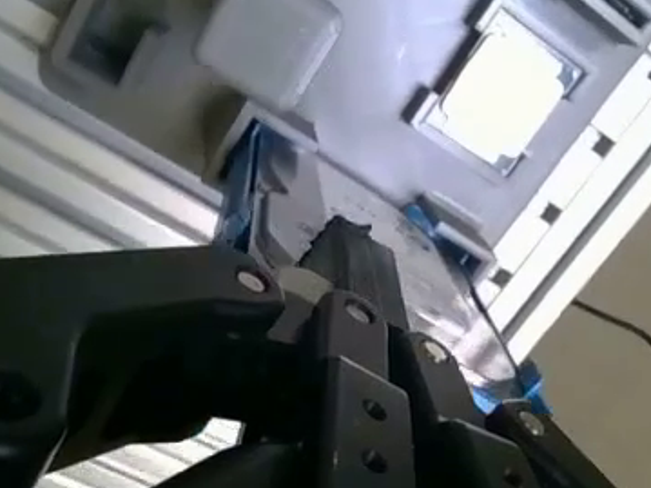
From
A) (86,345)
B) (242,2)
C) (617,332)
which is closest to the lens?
(86,345)

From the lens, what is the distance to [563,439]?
116 mm

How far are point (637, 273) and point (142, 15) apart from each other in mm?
1162

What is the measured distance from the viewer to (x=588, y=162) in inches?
13.68

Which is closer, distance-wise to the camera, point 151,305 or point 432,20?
point 151,305

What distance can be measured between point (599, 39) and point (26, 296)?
11.93 inches

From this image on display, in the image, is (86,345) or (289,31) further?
(289,31)

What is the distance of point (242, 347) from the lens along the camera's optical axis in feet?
0.357

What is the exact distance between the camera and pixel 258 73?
0.296 meters

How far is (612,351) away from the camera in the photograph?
1.330 meters

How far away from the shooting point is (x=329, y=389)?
0.094m

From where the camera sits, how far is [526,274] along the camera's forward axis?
0.366 m

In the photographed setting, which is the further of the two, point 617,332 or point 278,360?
point 617,332

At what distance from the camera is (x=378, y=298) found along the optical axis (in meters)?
0.140

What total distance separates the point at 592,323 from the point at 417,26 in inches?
43.58

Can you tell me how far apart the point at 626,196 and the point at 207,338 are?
29.9 cm

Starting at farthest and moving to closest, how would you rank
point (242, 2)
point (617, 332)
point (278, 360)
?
1. point (617, 332)
2. point (242, 2)
3. point (278, 360)

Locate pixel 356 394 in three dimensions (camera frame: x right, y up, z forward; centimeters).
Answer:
(0.4, -2.0, 9.5)

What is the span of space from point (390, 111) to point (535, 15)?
0.240 feet

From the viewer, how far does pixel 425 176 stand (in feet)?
1.105

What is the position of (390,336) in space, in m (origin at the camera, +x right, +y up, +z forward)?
(0.012, -0.017, 0.129)

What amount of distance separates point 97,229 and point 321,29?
0.456ft

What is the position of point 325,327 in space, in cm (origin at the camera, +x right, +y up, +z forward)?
(0.0, -1.3, 11.2)
